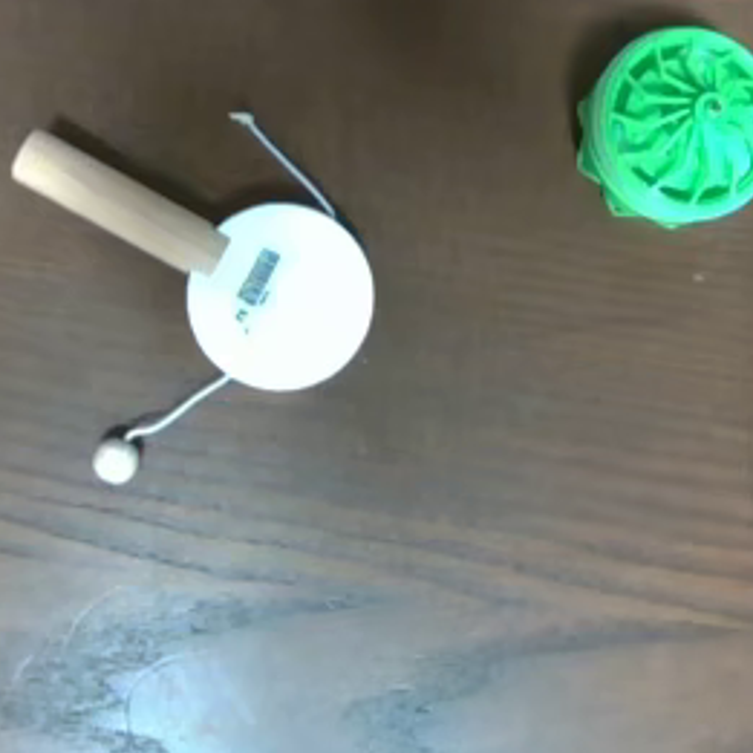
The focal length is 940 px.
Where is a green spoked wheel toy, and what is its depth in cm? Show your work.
Location: (679, 113)
Edges: (680, 27), (680, 223)
Size in the image = 223 - 27 = 196 px
Actual size: about 5.2 cm
Depth = focal length * actual size / size in the image = 940 * 5.2 / 196 = 24.9 cm
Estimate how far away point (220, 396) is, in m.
0.26
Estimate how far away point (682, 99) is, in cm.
24.4
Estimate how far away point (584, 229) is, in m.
0.27
